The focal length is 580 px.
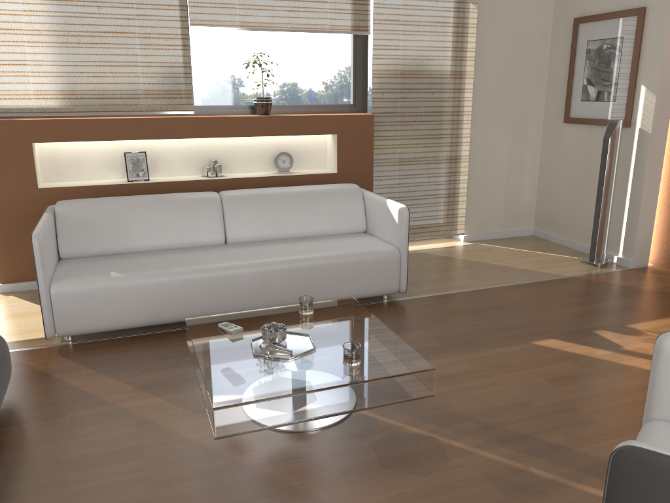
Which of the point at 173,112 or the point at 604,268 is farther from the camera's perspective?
the point at 604,268

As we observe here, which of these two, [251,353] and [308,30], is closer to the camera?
[251,353]

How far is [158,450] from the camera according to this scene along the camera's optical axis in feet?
7.64

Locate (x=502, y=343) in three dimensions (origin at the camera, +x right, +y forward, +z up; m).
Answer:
(0.96, 3.30, -0.52)

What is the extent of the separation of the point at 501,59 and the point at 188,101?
2.79 m

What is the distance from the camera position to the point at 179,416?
257 cm

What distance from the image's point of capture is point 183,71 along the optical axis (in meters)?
4.29

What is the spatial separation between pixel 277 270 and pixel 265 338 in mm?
1041

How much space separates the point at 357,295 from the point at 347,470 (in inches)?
67.0

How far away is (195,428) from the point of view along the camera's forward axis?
2.48 m

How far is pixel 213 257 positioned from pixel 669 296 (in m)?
3.14

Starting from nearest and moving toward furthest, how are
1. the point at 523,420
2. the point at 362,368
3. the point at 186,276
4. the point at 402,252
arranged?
1. the point at 362,368
2. the point at 523,420
3. the point at 186,276
4. the point at 402,252

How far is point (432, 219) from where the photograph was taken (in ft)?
17.5

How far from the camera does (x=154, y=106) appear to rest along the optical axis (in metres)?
4.29

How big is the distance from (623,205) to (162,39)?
3812 mm

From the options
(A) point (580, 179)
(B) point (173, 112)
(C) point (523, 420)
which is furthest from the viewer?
(A) point (580, 179)

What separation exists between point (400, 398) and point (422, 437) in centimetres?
22

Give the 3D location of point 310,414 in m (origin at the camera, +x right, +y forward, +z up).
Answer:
(-0.09, 2.21, -0.62)

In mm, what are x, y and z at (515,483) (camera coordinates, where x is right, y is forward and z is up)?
(663, 2125, -850)

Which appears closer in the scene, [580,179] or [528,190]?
[580,179]

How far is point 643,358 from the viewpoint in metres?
3.11

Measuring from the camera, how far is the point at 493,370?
9.80 ft

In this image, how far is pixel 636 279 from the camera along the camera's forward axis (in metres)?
4.42
